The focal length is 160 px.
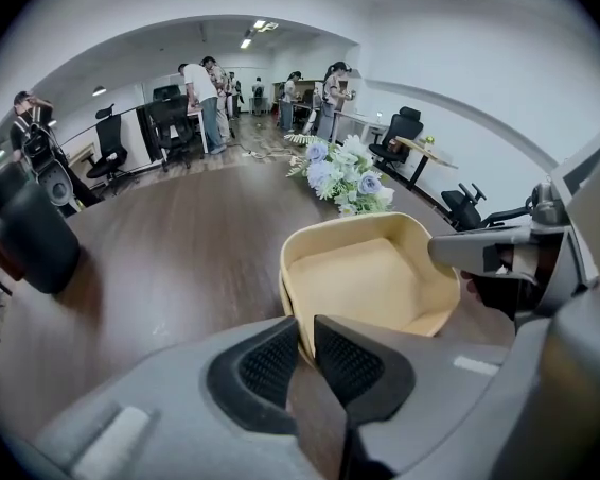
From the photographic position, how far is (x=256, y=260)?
20.4cm

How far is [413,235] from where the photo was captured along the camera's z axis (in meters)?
0.17

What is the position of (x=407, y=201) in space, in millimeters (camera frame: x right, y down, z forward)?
(281, -101, 363)

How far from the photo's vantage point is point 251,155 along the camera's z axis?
2347 millimetres

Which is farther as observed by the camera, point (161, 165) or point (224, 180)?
point (161, 165)

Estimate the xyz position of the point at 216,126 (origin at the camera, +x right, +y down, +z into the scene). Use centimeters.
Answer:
(-131.1, -177.0, 203.3)

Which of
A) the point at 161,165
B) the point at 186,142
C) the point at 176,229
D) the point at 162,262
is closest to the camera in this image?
the point at 162,262

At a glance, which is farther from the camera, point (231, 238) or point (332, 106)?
point (332, 106)

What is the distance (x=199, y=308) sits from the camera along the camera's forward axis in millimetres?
153

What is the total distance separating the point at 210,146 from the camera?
7.679ft

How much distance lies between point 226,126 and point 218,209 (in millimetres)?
3099

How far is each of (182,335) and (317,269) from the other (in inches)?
6.23

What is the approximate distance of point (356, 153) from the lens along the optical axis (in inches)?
10.98

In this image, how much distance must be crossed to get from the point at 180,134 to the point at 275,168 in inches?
89.78

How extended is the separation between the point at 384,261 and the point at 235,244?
0.19m

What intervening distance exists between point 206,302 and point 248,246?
0.09m

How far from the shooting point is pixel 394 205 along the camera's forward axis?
1.105 ft

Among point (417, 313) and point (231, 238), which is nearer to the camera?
point (417, 313)

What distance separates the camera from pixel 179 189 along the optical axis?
0.981ft

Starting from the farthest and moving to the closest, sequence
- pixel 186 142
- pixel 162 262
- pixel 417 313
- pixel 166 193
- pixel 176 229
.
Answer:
pixel 186 142 > pixel 166 193 > pixel 176 229 > pixel 162 262 > pixel 417 313

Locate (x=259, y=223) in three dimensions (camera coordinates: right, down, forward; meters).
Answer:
(-0.065, -0.026, 0.251)

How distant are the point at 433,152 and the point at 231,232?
189.7 centimetres

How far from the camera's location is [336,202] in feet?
0.99
